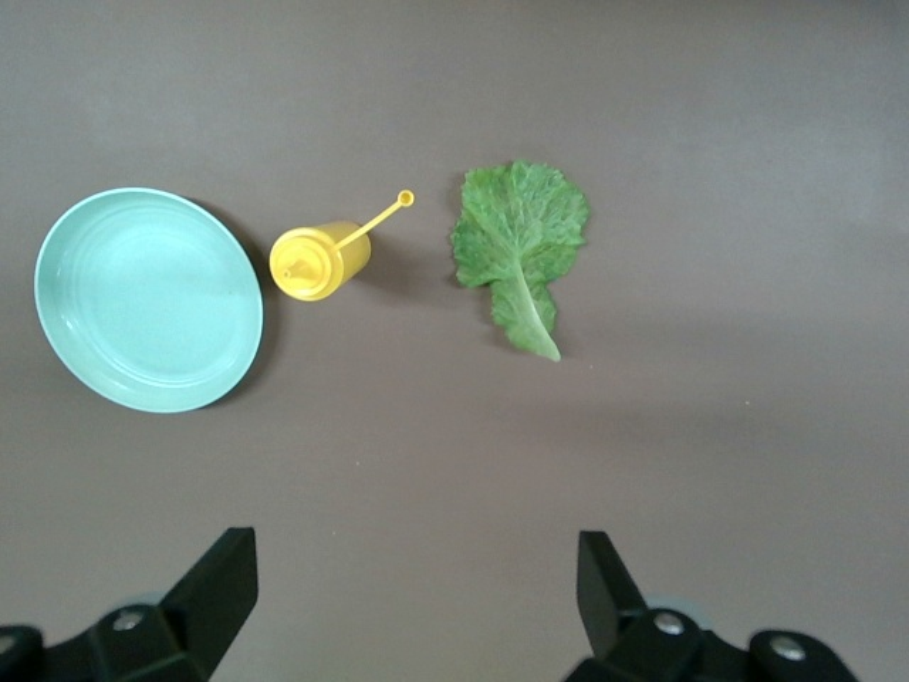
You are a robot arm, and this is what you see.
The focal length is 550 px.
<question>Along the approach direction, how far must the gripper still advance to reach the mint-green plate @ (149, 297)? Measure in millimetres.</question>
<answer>About 339 mm</answer>
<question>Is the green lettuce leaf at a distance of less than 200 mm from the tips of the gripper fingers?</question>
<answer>No</answer>
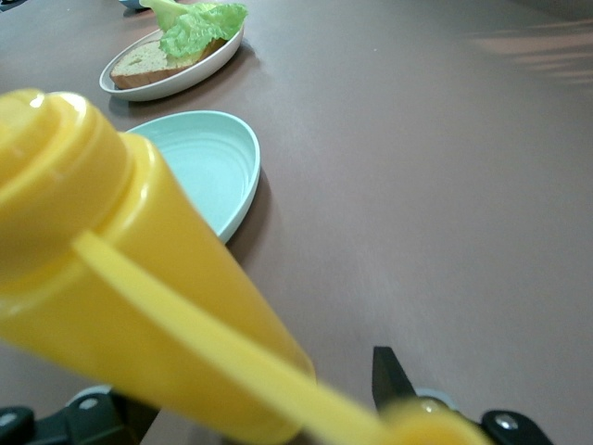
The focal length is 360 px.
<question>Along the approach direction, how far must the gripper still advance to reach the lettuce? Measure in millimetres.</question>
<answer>About 295 mm</answer>
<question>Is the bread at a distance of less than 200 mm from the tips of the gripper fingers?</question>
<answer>No</answer>
